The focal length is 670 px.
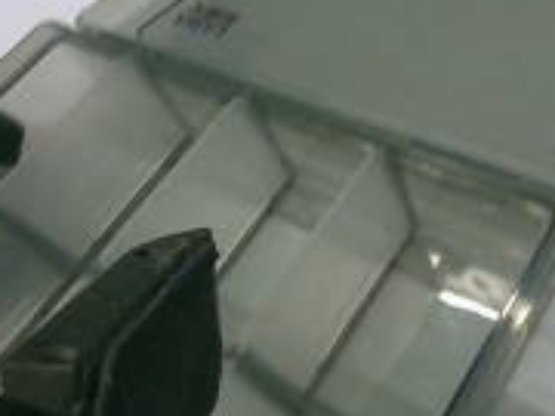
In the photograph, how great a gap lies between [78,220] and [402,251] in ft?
0.343

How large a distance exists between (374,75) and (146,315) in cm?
18.1

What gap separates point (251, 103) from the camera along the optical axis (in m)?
0.199

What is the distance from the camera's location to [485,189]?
0.502 feet

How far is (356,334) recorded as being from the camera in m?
0.189

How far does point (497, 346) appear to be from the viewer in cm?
13.4

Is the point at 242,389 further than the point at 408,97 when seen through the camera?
No

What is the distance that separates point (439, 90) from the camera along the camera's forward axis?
0.227m

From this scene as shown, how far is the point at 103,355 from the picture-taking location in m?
0.069

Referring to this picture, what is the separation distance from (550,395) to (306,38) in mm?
163

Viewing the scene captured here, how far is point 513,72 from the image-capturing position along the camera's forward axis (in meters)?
0.220

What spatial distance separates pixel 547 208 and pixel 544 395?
52 millimetres

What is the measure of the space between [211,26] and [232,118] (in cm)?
8.6

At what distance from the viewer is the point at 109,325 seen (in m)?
0.073

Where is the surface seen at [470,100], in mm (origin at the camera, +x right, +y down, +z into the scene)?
(65, -37, 220)

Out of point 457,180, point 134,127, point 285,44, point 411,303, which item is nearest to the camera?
point 457,180

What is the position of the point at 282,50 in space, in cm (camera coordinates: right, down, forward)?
(0.3, -6.0, 26.3)

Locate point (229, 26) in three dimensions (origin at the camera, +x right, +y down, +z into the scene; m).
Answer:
(-0.017, -0.071, 0.273)

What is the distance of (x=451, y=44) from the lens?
0.237 m

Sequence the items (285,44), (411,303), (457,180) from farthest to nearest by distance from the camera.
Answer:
(285,44) → (411,303) → (457,180)

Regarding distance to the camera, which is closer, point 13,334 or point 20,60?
point 13,334

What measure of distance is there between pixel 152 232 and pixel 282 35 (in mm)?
111

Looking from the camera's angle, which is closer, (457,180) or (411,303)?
(457,180)
